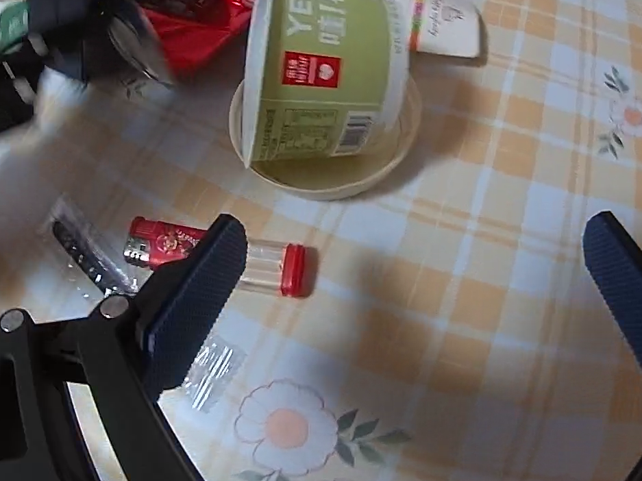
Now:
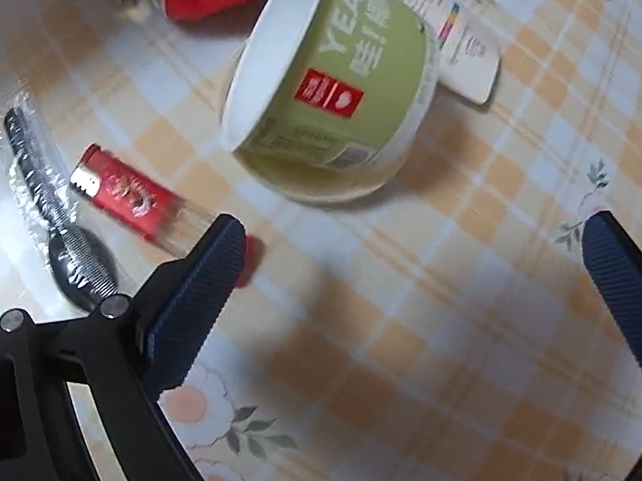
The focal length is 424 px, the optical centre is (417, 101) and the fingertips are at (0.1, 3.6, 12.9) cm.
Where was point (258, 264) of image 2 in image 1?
[318, 269]
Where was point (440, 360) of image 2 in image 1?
[526, 301]
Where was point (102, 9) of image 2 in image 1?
[111, 108]
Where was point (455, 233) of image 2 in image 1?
[496, 177]
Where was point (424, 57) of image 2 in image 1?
[386, 13]
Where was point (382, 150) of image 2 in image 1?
[383, 108]
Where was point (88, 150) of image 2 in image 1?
[133, 223]
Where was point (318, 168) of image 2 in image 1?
[338, 157]
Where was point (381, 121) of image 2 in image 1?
[369, 80]
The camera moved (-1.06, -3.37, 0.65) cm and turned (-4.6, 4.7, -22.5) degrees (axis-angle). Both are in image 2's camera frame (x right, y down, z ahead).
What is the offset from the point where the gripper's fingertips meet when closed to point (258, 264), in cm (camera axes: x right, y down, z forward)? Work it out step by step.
Match in image 1: (318, 269)
Lens distortion: too large to triangulate
Depth ≈ 15.4 cm
Right of the camera ≈ -6.4 cm
Down from the camera ≈ 6.6 cm
Offset = (right, down, depth) - fingertips = (-6.4, 6.6, 15.4) - (0.1, 3.6, 12.9) = (-6.5, 3.0, 2.5) cm
Between the fingers? no
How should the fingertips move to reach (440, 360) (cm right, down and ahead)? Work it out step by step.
Match in image 1: (526, 301)
Lens distortion: too large to triangulate
Depth ≈ 15.8 cm
Right of the camera ≈ 1.0 cm
Down from the camera ≈ 11.2 cm
Offset = (right, down, depth) - fingertips = (1.0, 11.2, 15.8) - (0.1, 3.6, 12.9) = (0.9, 7.6, 2.9) cm
Between the fingers? no
